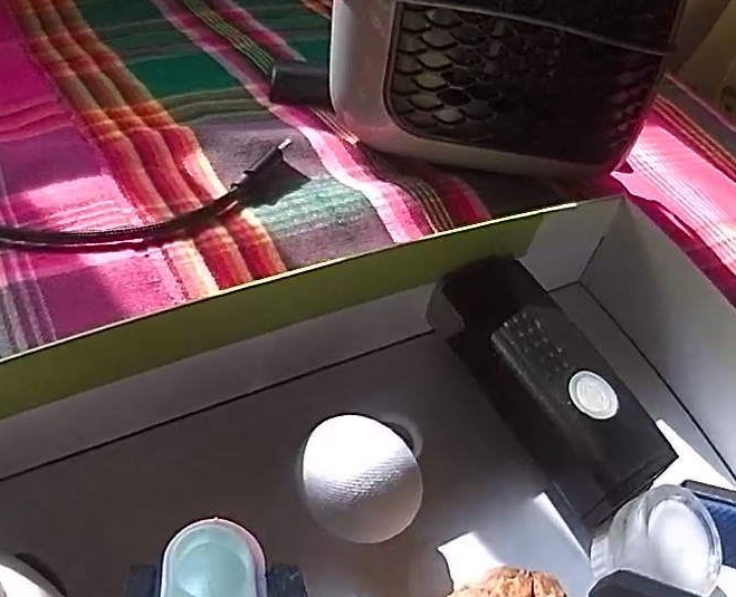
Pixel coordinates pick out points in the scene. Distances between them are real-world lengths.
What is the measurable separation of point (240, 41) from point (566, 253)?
0.180 metres

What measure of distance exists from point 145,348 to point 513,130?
14.9cm

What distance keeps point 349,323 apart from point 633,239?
9.4cm

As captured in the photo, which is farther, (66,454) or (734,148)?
(734,148)

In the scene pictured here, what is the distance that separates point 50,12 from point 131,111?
11.3cm

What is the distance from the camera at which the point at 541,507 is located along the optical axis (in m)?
0.152

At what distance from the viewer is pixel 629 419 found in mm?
149

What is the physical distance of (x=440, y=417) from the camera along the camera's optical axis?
0.163 metres

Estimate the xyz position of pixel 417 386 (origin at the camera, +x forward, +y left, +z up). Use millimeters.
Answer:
(167, -12, -21)

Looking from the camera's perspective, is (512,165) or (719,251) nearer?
(512,165)

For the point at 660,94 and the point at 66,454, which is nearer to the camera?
the point at 66,454

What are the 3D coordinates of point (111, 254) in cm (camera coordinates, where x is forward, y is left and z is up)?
(17.8, 6.9, 1.3)

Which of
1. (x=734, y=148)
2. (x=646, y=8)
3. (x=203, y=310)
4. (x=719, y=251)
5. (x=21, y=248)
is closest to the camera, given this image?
(x=203, y=310)

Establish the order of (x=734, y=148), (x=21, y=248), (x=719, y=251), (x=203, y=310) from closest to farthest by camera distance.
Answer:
(x=203, y=310)
(x=21, y=248)
(x=719, y=251)
(x=734, y=148)

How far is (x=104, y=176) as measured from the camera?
20.4 centimetres

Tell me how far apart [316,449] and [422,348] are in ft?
0.186

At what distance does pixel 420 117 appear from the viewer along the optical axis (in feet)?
0.711

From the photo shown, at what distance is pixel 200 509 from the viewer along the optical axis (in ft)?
0.433

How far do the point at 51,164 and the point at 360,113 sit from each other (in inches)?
3.97

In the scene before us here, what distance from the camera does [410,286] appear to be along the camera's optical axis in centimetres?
16.1

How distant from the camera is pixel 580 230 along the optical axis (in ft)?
0.623

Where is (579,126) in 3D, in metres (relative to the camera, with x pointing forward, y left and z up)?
(0.226, -0.074, 0.060)

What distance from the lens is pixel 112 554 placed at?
0.120m
